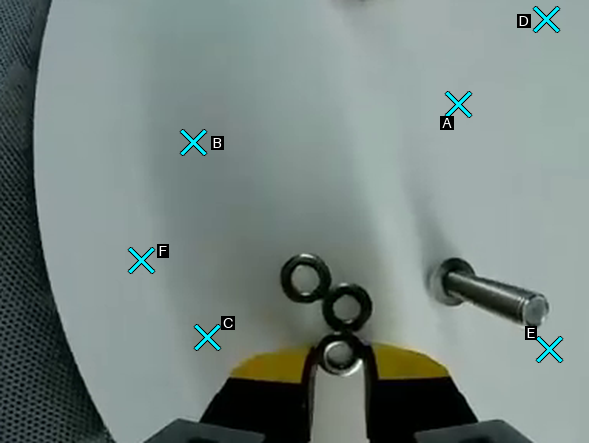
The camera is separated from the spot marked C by 13 centimeters.
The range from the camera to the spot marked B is 13 centimeters.
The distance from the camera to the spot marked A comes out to 12 centimeters.
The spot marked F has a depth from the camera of 13 centimeters.
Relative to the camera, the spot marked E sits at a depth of 12 centimeters.
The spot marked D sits 12 centimeters from the camera.
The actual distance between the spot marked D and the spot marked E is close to 19 centimeters.
